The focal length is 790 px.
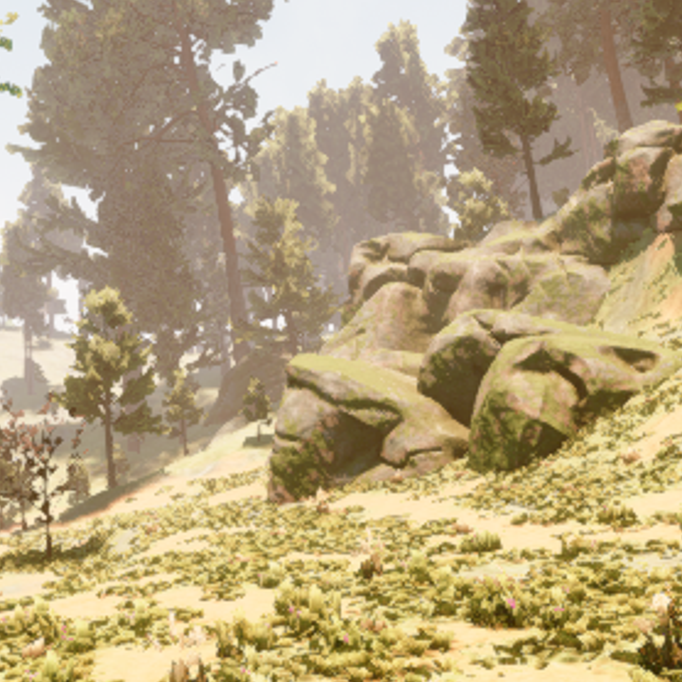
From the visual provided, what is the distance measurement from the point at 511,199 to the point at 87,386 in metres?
44.3

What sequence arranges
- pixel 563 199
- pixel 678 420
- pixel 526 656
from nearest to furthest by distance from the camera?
1. pixel 526 656
2. pixel 678 420
3. pixel 563 199

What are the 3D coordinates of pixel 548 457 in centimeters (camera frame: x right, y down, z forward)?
(527, 309, 2167)

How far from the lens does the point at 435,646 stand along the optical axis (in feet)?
28.2

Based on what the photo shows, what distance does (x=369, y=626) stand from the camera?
9544 mm

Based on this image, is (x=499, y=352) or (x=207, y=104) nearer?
(x=499, y=352)

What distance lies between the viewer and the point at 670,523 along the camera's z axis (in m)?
13.1

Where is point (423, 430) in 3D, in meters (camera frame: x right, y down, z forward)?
(2.42, 2.86, 25.50)

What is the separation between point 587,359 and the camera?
23.3 metres

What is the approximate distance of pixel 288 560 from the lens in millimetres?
15626

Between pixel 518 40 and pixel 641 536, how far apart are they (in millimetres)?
36172

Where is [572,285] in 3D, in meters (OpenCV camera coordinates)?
(8.98, -2.18, 33.20)

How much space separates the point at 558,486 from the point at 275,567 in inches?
307

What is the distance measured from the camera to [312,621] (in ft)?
32.6

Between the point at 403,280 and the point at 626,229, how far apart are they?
43.2 feet

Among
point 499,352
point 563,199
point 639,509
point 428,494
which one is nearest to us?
point 639,509

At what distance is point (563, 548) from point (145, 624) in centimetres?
622

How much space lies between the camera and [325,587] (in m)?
12.3

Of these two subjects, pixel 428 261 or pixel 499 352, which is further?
pixel 428 261

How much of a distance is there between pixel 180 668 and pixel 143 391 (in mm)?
37086

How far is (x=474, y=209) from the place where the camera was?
55844mm

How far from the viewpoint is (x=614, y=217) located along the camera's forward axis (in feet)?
109

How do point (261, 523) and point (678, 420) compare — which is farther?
point (261, 523)
